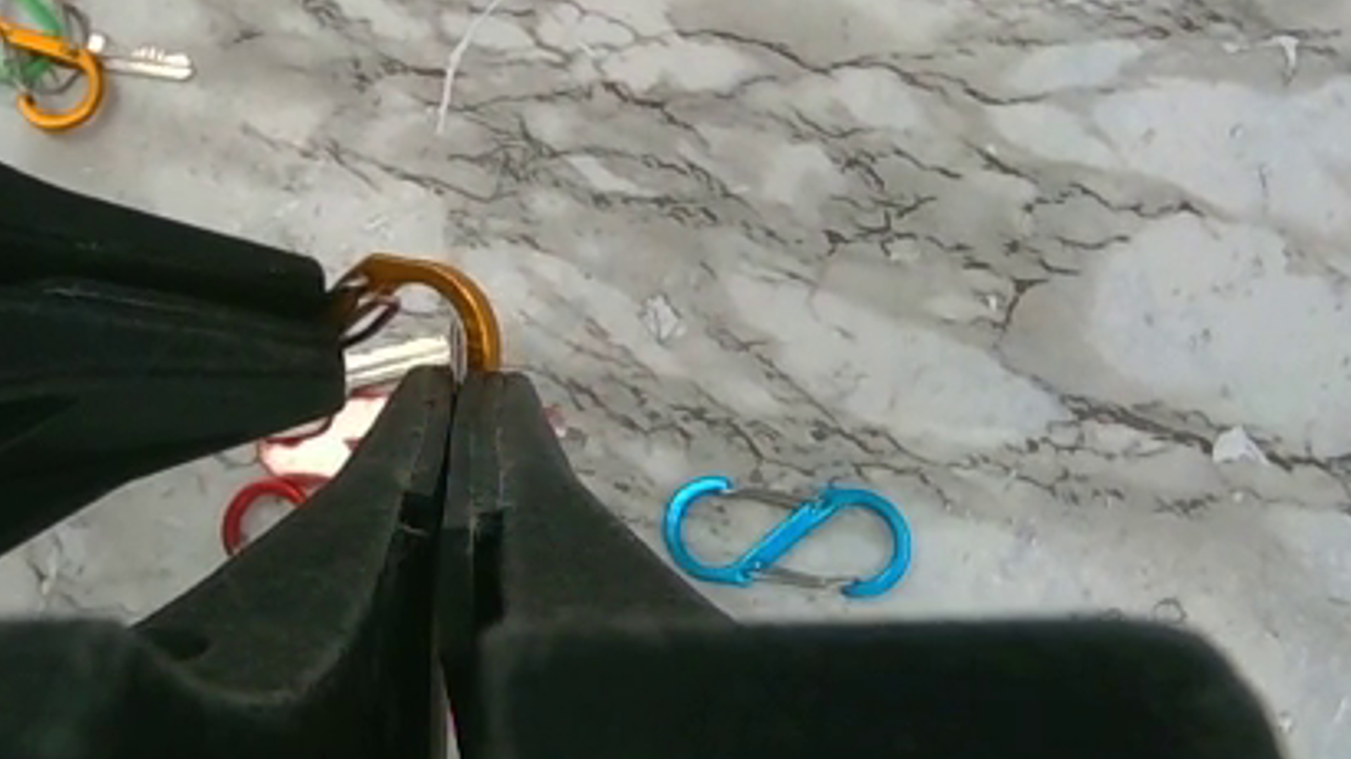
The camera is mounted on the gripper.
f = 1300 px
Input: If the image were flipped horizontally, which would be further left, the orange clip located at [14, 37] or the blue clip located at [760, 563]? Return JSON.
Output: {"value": "the blue clip"}
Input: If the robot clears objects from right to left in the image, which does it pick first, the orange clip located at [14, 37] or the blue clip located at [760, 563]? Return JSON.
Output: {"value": "the blue clip"}
